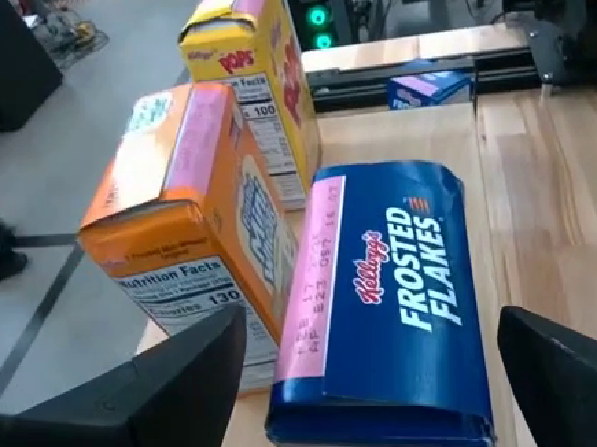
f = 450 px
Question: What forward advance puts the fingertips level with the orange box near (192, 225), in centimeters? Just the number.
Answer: 2.6

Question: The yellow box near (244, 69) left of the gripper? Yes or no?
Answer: yes

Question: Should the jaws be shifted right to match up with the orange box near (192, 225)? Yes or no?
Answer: no

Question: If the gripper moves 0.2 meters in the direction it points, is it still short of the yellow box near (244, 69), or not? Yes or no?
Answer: no

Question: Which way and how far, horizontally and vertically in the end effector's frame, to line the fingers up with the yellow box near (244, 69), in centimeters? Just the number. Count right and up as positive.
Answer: [-5.5, 6.5]

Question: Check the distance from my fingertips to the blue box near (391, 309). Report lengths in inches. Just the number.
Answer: 1.0

